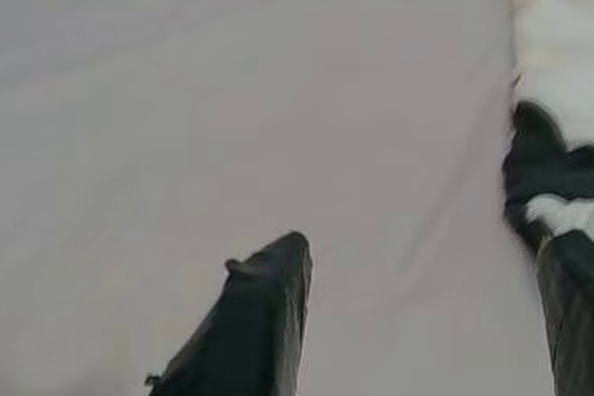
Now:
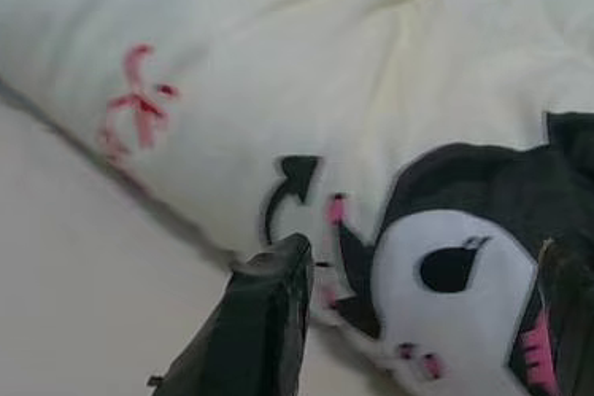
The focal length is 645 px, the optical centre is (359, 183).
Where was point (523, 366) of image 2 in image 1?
out of view
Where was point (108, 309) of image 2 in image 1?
out of view
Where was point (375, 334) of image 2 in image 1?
out of view
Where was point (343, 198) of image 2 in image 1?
out of view
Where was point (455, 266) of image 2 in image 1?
out of view
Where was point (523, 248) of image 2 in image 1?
out of view
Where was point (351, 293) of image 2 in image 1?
out of view
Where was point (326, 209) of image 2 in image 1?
out of view
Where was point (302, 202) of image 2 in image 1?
out of view
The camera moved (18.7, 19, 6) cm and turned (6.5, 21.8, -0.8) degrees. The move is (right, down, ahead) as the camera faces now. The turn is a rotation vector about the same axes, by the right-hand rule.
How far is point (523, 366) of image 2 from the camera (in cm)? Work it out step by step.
In image 1: out of view, so can't triangulate
Estimated depth ≈ 22.1 cm
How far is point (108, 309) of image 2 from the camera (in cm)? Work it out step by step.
In image 1: out of view, so can't triangulate
Estimated depth ≈ 27.1 cm
